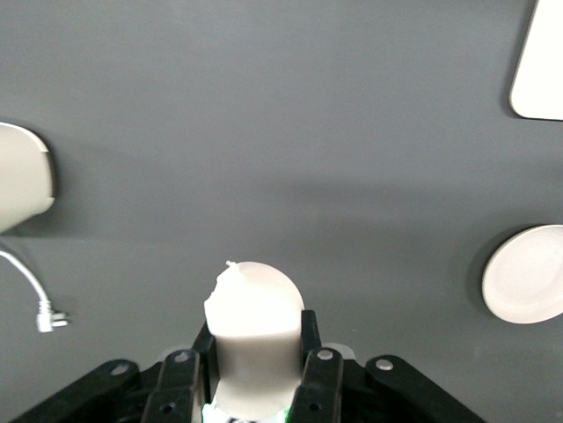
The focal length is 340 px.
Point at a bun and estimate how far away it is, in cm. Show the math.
Pixel: (255, 304)
Endpoints: (215, 340), (300, 340)
Size in pixels = 300 - 215 = 85 px
Physical size: about 3.3 cm
Depth = focal length * physical size / size in pixels = 340 * 3.3 / 85 = 13.2 cm
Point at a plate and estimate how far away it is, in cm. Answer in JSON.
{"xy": [525, 285], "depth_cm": 61.8}
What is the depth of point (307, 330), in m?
0.14
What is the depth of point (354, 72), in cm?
48.3
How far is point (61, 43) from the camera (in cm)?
45.5
